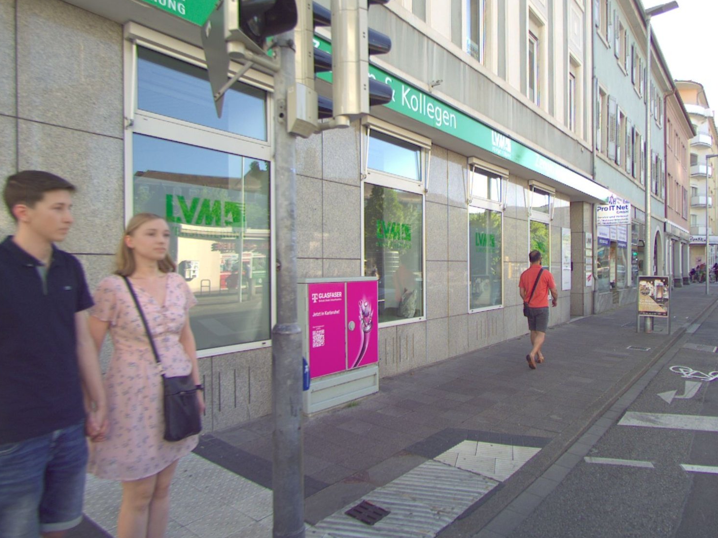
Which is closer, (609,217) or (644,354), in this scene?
(644,354)

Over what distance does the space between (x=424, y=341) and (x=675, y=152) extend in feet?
97.0

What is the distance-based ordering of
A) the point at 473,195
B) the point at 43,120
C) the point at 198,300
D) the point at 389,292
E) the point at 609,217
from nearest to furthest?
the point at 198,300 → the point at 43,120 → the point at 389,292 → the point at 473,195 → the point at 609,217

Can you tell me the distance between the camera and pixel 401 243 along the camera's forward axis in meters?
6.91

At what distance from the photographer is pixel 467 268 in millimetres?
8044

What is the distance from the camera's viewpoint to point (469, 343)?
809cm

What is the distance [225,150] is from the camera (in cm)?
462

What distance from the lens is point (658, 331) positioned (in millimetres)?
10159

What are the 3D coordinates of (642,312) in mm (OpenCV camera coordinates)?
(6433, 960, 10522)

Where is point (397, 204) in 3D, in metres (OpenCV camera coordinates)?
(0.60, -0.97, 7.47)

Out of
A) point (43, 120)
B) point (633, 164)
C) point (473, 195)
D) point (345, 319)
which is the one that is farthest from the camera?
point (633, 164)

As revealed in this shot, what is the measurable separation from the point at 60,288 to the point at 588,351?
798 centimetres

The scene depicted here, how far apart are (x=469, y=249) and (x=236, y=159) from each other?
4.31 meters

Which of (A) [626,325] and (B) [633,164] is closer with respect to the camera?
(A) [626,325]

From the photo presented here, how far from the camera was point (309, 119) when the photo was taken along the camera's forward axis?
248 cm

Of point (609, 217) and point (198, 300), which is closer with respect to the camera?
point (198, 300)

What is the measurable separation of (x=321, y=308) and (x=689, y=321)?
37.0ft

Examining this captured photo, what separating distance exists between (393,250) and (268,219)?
2.88 metres

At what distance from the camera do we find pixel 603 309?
14.8 meters

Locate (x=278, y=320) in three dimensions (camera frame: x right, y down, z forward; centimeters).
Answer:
(-81, 51, 500)

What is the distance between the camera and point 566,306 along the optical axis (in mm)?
12068

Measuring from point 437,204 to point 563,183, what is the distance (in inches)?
216

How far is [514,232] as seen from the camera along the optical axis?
31.5ft
